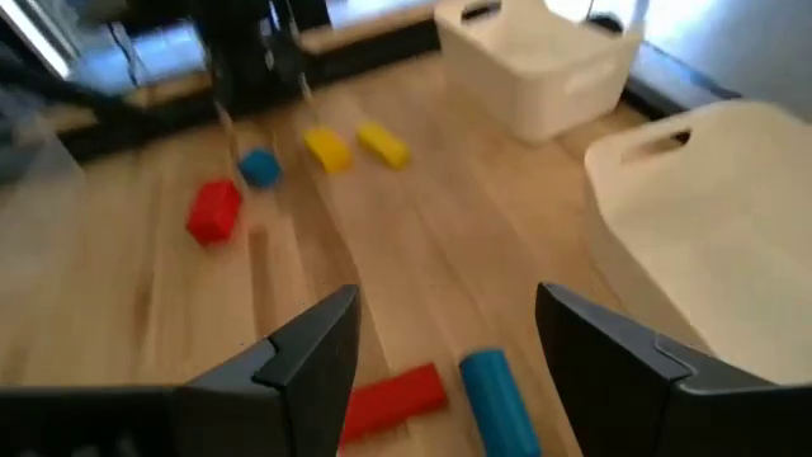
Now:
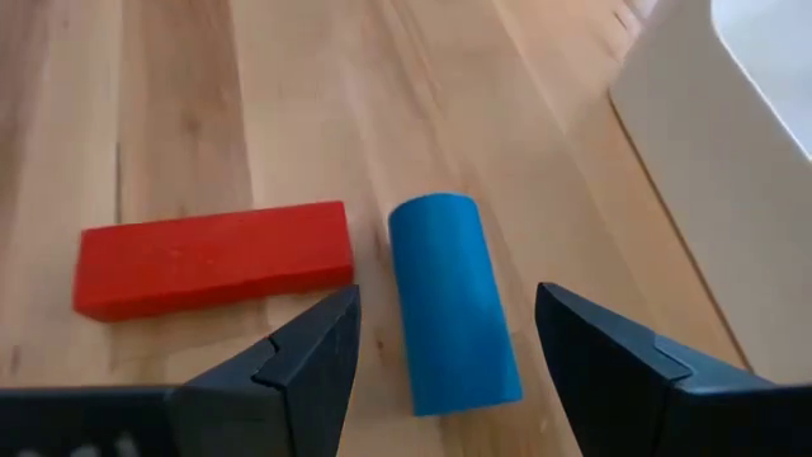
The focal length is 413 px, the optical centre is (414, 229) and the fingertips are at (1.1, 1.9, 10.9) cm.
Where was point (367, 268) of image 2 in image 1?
[453, 395]
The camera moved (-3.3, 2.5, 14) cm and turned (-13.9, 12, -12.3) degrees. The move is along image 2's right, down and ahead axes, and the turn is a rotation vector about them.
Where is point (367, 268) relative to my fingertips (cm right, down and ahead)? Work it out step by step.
In image 1: (453, 395)
Lens distortion: small
With the camera's turn undone = (453, 395) rotated by (13.9, -12, 12.3) degrees = (343, 284)
Parallax in x = 343 - 367 = -24 px
Pixels from centre = 343 - 414 = -71 px
Depth = (focal length * move right - pixels from centre * move ahead) / parallax = (413 * (-3.3) - (-71) * 14) / (-24) = (-1362.9 - (-994)) / (-24) = -368.9 / (-24) = 15.4 cm
Right of the camera = (x - centre x) * depth / focal length = (367 - 414) * 15.4 / 413 = -1.8 cm
Down from the camera = (y - centre y) * depth / focal length = (268 - 229) * 15.4 / 413 = 1.5 cm
Offset = (right, down, depth) - fingertips = (-1.8, 1.5, 15.4) - (1.1, 1.9, 10.9) = (-2.9, -0.4, 4.5) cm
Between the fingers? no
